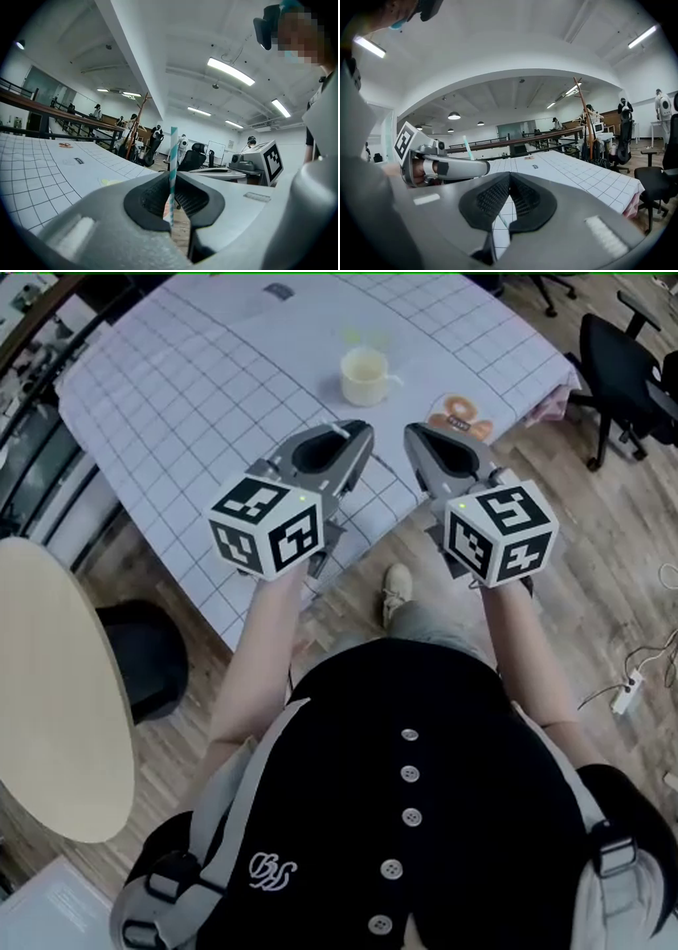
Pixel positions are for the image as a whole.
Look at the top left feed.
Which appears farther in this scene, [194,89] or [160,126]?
[160,126]

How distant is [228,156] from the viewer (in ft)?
14.893

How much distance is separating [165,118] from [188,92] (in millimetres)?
2026

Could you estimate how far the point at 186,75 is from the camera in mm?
2378

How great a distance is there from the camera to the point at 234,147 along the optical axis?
4.591 m

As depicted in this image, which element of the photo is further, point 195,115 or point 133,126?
point 195,115

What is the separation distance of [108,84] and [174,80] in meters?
4.368

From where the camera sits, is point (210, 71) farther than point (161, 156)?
No

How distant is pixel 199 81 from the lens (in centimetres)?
257.7

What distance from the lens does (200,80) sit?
92.54 inches

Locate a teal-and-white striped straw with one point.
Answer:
[172,153]

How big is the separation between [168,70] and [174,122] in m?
2.857

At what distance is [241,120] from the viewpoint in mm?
3795

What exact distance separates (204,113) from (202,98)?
743mm

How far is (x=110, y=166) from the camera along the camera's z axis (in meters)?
0.468

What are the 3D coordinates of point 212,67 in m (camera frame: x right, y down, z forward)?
(1.300, -2.029, 1.853)

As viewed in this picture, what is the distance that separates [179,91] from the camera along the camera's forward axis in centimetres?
348.3

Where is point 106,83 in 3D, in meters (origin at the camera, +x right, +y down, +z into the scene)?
(-4.103, -3.180, 3.843)
